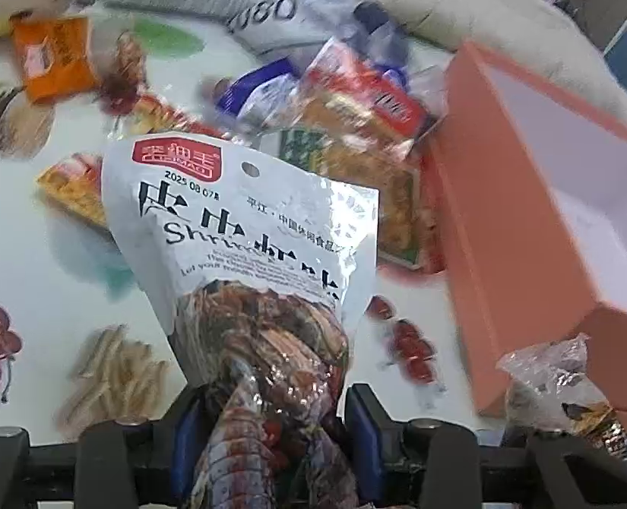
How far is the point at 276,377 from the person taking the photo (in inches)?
5.01

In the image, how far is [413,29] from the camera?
2.546 ft

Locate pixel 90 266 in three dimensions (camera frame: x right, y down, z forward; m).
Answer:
(-0.126, 0.006, 0.306)

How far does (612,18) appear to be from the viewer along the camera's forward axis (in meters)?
1.751

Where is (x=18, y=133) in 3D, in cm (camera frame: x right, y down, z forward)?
(-20.3, -8.5, 35.1)

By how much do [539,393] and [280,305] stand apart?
118 millimetres

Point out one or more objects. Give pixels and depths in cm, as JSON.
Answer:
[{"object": "silver shrimp snack bag", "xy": [249, 251], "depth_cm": 15.7}, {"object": "orange box", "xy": [607, 242], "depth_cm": 61.3}, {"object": "orange packet", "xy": [52, 53], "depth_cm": 38.6}]

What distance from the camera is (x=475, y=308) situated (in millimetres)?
391

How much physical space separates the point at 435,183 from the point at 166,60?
0.264 metres

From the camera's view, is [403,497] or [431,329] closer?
[403,497]

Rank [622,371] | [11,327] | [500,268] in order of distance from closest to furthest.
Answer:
[11,327]
[622,371]
[500,268]

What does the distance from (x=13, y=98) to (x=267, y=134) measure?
0.199m

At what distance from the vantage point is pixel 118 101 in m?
0.416

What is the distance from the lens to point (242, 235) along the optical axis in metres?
0.161

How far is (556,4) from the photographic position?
1.879m

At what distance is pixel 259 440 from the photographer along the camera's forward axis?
0.362 feet

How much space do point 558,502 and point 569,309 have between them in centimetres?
25.4

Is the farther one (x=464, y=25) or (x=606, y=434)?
(x=464, y=25)
